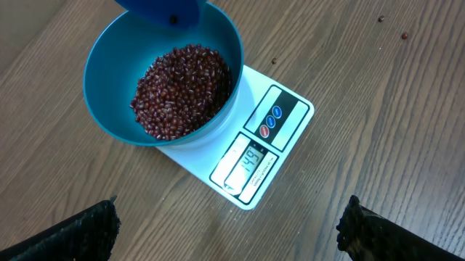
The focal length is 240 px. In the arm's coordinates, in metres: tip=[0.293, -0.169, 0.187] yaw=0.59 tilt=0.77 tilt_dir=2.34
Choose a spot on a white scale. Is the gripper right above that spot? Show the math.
White scale: at (235, 158)
Where the gripper would land: (259, 208)
Offset right in the image ≈ -0.026 m
Offset up in the image ≈ 0.056 m
Image right, in the arm's axes = (cos(yaw), sin(yaw)) = (cos(0.59), sin(0.59)) = (0.831, 0.556)
Image up, in the arm's axes = (-sin(yaw), cos(yaw)) = (-0.556, 0.831)
Move = offset right × image right + offset up × image up = -0.026 × (0.831, 0.556) + 0.056 × (-0.556, 0.831) = (-0.053, 0.032) m
New position = tip + move = (0.293, -0.169) + (-0.053, 0.032) = (0.240, -0.137) m
Distance to move = √((-0.053)² + 0.032²) = 0.062 m
Lined up (within 0.02 m)? 0.062 ≥ 0.02, so no
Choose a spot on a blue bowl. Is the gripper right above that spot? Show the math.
Blue bowl: at (134, 40)
Where the gripper would land: (259, 208)
Offset right in the image ≈ -0.140 m
Offset up in the image ≈ 0.190 m
Image right, in the arm's axes = (cos(yaw), sin(yaw)) = (cos(0.59), sin(0.59)) = (0.831, 0.556)
Image up, in the arm's axes = (-sin(yaw), cos(yaw)) = (-0.556, 0.831)
Move = offset right × image right + offset up × image up = -0.140 × (0.831, 0.556) + 0.190 × (-0.556, 0.831) = (-0.222, 0.080) m
New position = tip + move = (0.293, -0.169) + (-0.222, 0.080) = (0.071, -0.089) m
Distance to move = √((-0.222)² + 0.080²) = 0.236 m
Lined up (within 0.02 m)? 0.236 ≥ 0.02, so no
